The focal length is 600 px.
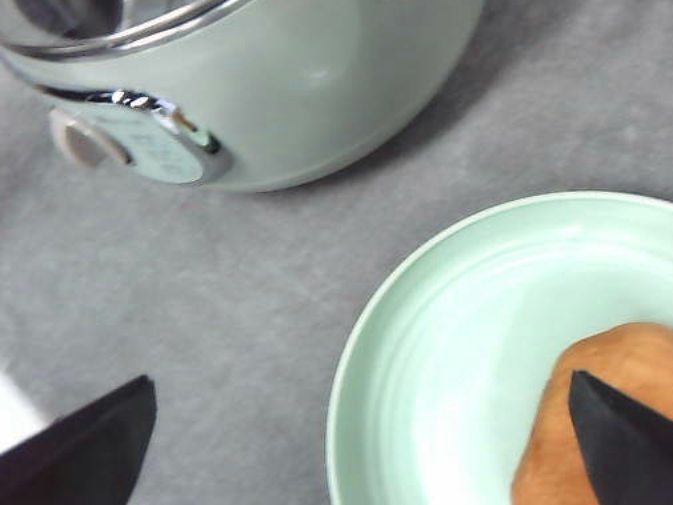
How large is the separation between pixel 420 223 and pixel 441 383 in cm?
8.2

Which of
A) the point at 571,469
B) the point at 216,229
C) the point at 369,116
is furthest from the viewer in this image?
the point at 216,229

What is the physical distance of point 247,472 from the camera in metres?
0.29

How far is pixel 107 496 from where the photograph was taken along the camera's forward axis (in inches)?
3.79

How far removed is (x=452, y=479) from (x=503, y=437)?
28 mm

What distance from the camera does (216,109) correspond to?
0.25 metres

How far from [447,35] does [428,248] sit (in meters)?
0.10

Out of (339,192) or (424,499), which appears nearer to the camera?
(424,499)

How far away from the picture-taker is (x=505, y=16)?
33.0 cm

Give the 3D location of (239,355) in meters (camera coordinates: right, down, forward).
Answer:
(-0.051, 0.054, 0.319)

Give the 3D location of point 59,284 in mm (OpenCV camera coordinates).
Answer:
(-172, 20, 384)

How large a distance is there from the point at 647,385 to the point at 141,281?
0.898 ft

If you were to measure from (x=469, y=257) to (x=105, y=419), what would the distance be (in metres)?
0.20

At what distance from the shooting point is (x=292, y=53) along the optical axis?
0.769 feet

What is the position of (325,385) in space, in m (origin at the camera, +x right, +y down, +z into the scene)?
(-0.005, 0.065, 0.295)

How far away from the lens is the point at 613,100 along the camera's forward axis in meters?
0.29

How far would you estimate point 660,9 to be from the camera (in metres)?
0.30

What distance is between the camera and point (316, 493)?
279 mm

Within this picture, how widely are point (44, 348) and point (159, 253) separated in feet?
0.29

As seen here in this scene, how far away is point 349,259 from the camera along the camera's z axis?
0.31m

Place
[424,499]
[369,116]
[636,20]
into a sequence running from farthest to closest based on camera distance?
[636,20] → [369,116] → [424,499]

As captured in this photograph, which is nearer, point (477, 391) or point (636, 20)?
point (477, 391)

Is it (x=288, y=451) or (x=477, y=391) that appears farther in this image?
(x=288, y=451)
